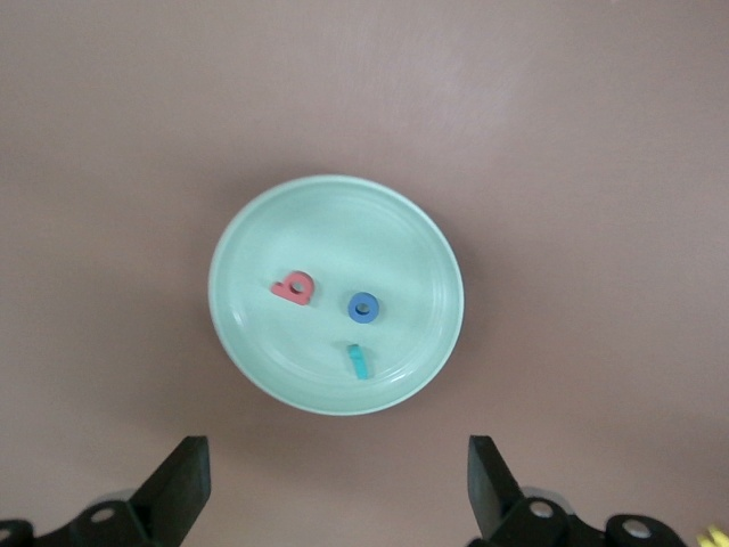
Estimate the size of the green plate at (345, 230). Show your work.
Physical size ≈ 19.8 cm
Edges: (209, 295), (463, 295)
Size in pixels = 463 − 209 = 254 px
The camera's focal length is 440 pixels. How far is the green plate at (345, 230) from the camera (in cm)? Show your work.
Distance = focal length × physical size ÷ size in pixels = 440 × 19.8 ÷ 254 = 34.3 cm
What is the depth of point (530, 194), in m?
0.335
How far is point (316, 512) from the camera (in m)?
0.439
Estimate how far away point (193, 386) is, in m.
0.402
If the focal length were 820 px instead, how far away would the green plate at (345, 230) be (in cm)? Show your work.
Distance = focal length × physical size ÷ size in pixels = 820 × 19.8 ÷ 254 = 63.9 cm
